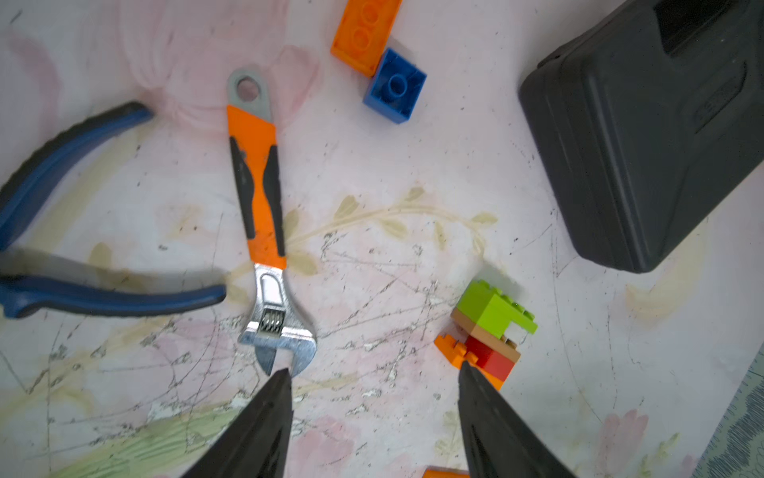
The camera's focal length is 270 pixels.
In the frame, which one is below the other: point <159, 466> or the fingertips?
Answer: point <159, 466>
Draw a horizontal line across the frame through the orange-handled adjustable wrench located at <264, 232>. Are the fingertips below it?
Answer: yes
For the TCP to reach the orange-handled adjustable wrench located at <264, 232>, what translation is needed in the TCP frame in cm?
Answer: left: 7.4 cm, up: 0.7 cm, forward: 9.8 cm
